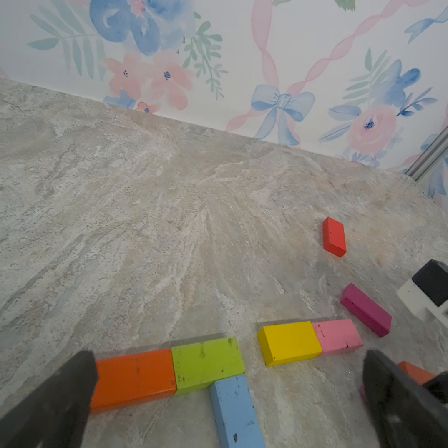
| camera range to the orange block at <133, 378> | 19.9 cm |
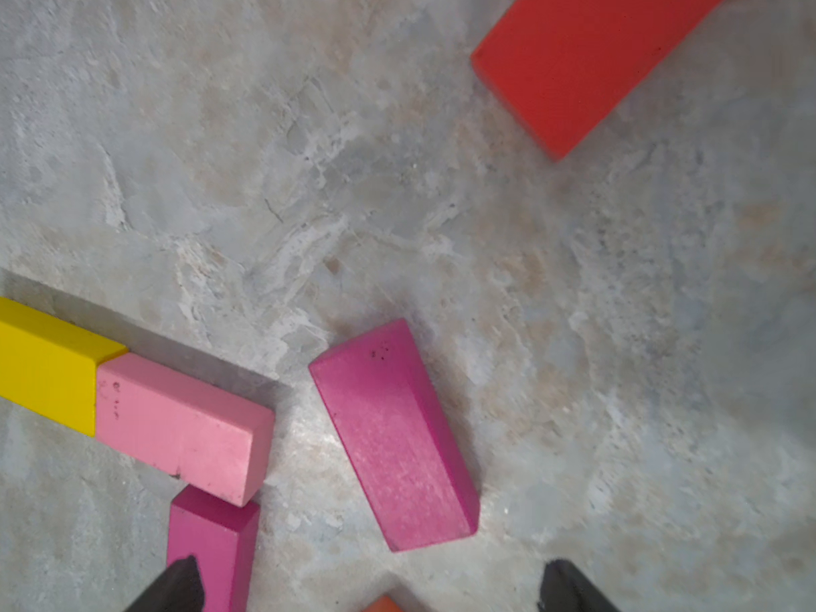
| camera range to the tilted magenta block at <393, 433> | 12.8 cm |
